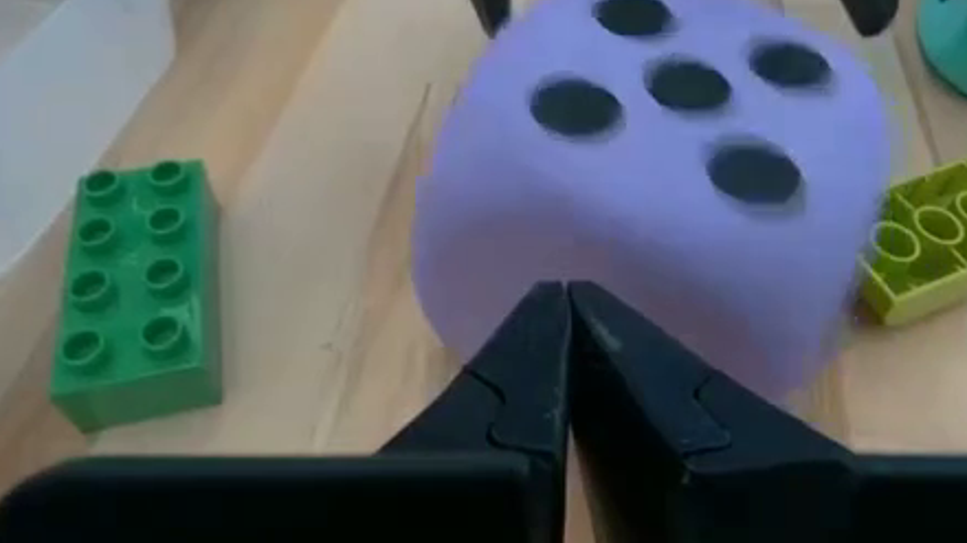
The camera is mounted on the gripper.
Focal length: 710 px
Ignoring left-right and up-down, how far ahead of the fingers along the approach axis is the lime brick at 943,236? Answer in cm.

Approx. 8.6 cm.

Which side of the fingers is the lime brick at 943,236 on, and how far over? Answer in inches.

Close to 4.4 in to the right.

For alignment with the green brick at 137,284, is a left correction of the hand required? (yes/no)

Yes

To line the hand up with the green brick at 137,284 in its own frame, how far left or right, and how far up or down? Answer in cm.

Move the gripper 9.7 cm to the left and 2.2 cm down.

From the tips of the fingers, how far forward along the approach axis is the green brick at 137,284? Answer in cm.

It's 5.2 cm.

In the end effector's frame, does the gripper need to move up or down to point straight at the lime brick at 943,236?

In the gripper's own frame, the vertical direction toward the lime brick at 943,236 is down.

